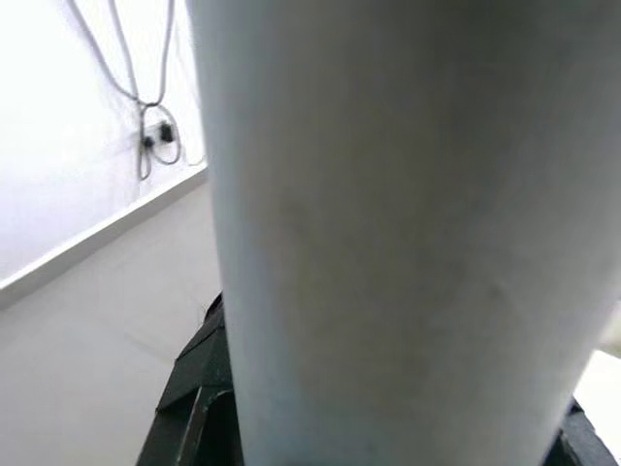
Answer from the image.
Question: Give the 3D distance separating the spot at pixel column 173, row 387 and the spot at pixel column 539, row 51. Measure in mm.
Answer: The distance is about 70 millimetres.

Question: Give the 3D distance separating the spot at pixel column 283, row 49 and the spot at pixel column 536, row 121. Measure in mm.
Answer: The distance is about 28 millimetres.

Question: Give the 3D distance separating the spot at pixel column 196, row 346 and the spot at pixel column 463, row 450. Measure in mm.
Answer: The distance is about 49 millimetres.

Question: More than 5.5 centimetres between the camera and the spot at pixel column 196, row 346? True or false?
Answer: True.

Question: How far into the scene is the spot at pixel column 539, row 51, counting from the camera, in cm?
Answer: Maybe 3.9 centimetres.

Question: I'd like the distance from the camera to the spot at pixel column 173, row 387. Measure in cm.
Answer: About 6.7 centimetres from the camera.

